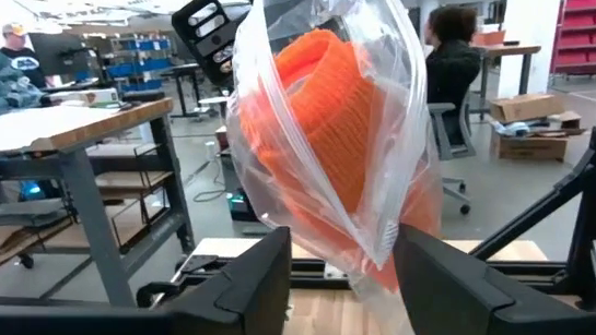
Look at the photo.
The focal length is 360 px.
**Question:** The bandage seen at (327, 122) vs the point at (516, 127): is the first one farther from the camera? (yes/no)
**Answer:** no

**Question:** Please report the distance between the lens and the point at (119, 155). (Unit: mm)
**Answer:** 1812 mm

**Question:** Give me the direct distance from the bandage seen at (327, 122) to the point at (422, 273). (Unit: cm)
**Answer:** 5.3 cm

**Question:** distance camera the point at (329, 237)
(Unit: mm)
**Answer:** 117 mm

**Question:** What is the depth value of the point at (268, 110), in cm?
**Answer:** 11.3 cm

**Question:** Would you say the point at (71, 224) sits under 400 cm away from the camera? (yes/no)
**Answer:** yes

